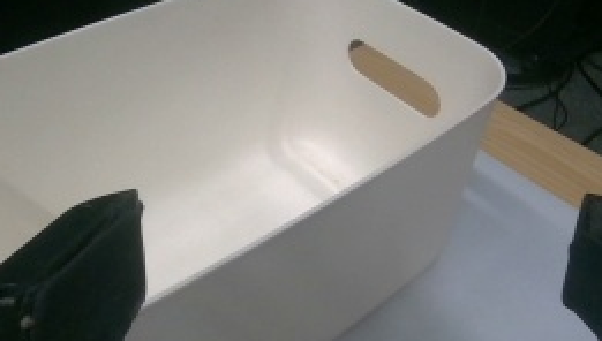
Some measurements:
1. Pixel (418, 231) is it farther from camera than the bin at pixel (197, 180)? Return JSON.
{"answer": false}
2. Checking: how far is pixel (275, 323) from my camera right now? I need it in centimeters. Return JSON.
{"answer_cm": 22.4}
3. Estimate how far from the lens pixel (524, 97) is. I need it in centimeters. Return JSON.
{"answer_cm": 152.7}
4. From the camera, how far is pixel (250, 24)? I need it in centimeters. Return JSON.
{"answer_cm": 34.5}
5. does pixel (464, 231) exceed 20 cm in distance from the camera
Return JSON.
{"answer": true}
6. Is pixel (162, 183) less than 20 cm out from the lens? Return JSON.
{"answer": false}
